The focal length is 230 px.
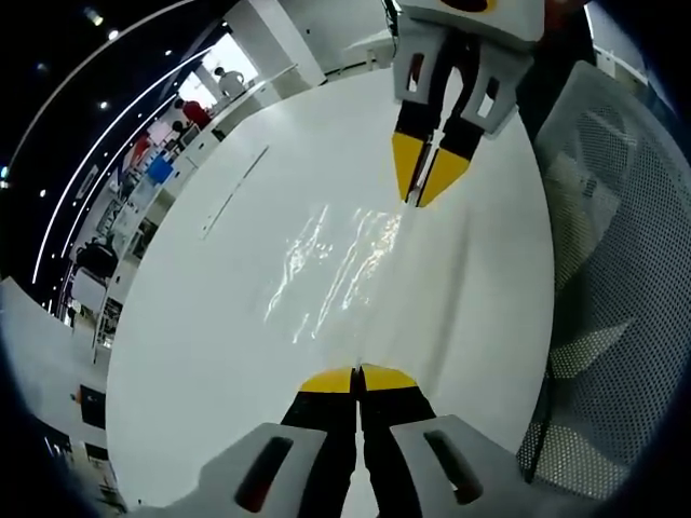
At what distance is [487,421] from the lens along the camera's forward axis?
4.74 inches

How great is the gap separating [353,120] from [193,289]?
0.47 metres

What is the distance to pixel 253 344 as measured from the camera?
0.24 m

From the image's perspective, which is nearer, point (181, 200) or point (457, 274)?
point (457, 274)

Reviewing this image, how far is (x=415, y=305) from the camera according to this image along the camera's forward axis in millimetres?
195

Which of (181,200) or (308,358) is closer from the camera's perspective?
(308,358)

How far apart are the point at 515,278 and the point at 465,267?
51mm

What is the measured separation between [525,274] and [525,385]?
0.10 meters

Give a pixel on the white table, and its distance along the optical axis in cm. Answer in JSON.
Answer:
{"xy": [205, 324], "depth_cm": 29.5}

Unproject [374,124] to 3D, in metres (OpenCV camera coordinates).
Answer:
(0.045, -0.257, 0.381)

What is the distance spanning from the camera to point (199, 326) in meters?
0.30

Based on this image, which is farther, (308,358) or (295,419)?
(308,358)

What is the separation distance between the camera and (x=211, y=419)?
0.682 feet

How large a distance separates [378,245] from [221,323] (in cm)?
24.2

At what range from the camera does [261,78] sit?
3.33 metres

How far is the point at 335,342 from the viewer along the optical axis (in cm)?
20.7

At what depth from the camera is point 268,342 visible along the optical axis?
0.774 ft

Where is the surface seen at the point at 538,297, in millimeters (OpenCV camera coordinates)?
(165, 34, 148)
